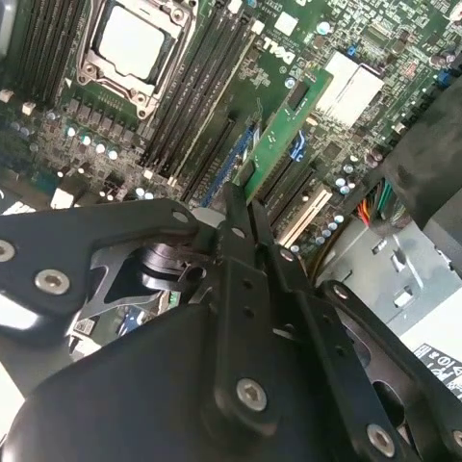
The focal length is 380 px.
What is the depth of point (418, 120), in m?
0.28
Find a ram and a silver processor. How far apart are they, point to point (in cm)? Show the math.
Ram: pixel (288, 130), depth ~ 15.7 cm
Silver processor: pixel (130, 40), depth ~ 29.0 cm
Difference in the image plane ~ 14.0 cm
Depth difference = 29.0 - 15.7 = 13.3 cm
Straight-line distance = sqrt(difference in the image plane**2 + depth difference**2) = sqrt(14.0**2 + 13.3**2) = 19.3 cm
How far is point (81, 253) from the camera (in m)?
0.08
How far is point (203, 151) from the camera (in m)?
0.34
